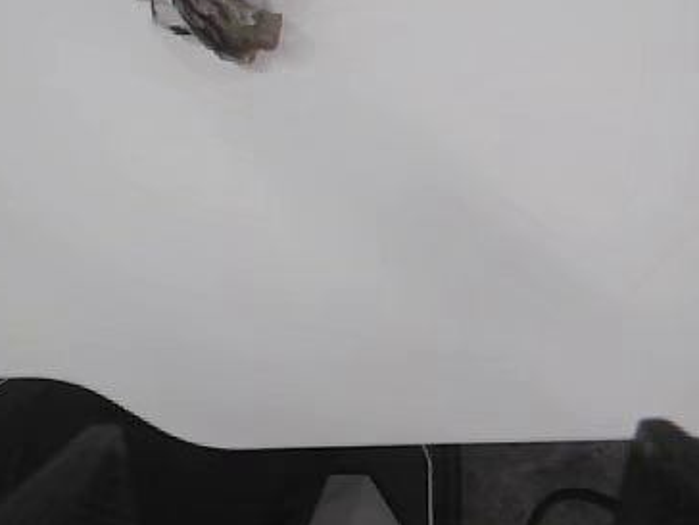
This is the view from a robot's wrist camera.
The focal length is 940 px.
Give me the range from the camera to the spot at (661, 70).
0.272 meters
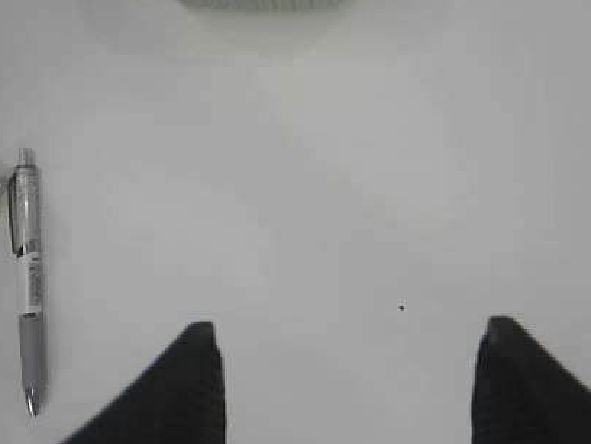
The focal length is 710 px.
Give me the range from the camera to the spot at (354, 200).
0.417 meters
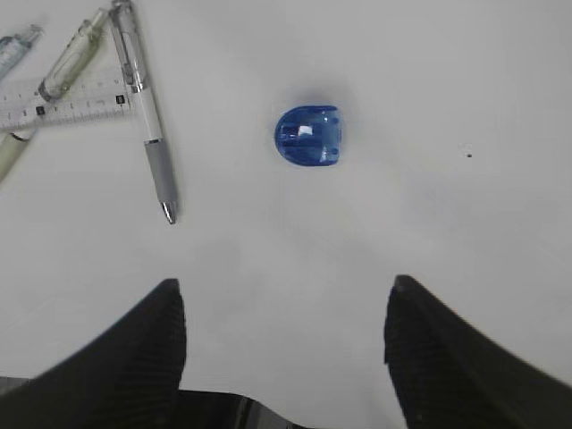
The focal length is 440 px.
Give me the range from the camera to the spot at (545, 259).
0.291 meters
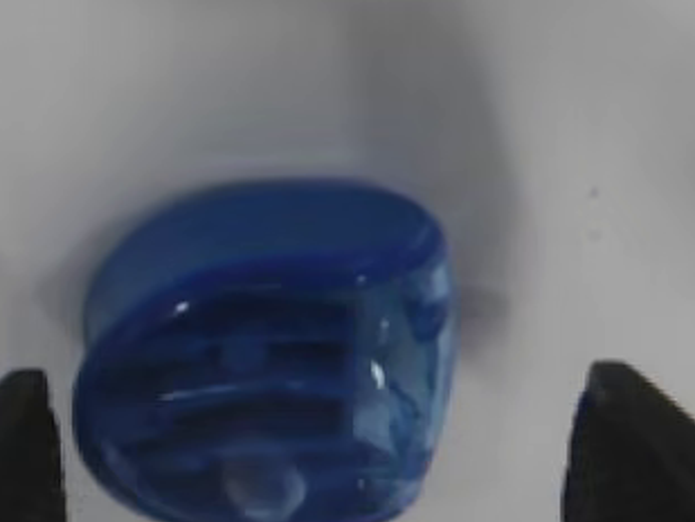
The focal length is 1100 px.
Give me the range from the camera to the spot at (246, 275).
0.109 meters
